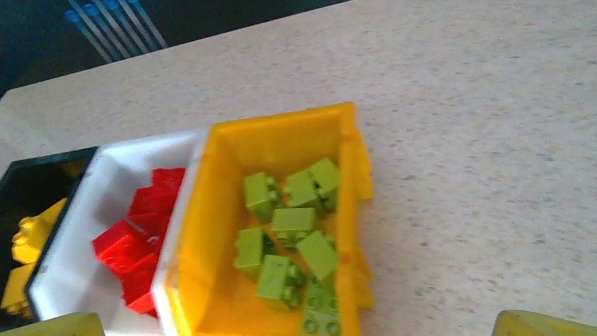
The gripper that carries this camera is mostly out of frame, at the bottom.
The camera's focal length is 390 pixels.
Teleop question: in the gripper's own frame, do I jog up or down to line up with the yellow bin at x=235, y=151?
Down.
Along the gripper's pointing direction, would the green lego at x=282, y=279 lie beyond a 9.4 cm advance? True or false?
True.
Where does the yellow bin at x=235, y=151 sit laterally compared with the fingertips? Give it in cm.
4.9 cm left.
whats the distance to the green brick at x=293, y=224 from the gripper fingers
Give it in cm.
About 20.1 cm.
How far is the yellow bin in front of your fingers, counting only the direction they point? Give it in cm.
About 23.9 cm.
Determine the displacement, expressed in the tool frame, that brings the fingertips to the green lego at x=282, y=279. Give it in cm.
0.8 cm left, then 10.5 cm down, then 14.8 cm forward.
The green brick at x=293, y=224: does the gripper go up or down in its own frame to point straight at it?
Down.
